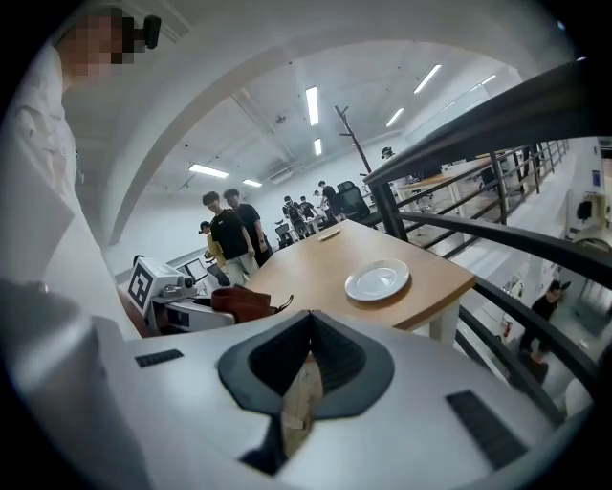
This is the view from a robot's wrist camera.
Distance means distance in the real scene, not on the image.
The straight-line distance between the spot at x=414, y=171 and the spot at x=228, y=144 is 388.2 cm.
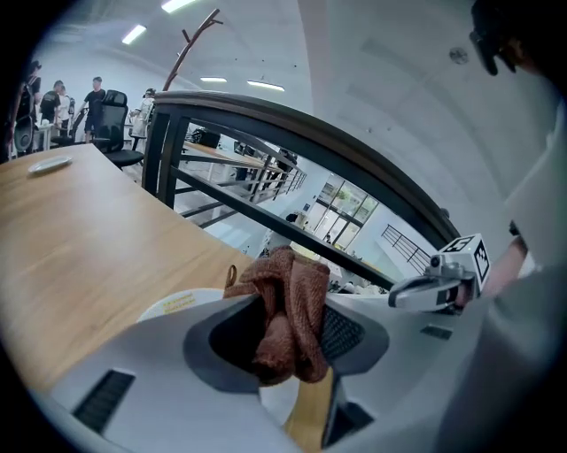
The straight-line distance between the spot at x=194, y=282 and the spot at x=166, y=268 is 4.2 cm.
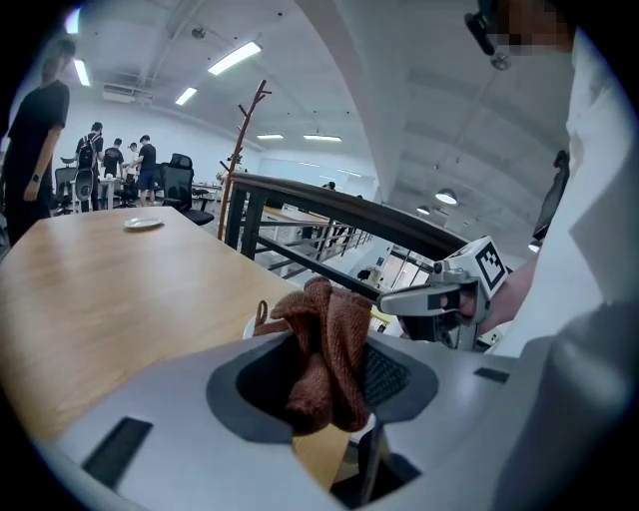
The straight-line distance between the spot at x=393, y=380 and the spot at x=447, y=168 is 478.4 cm.
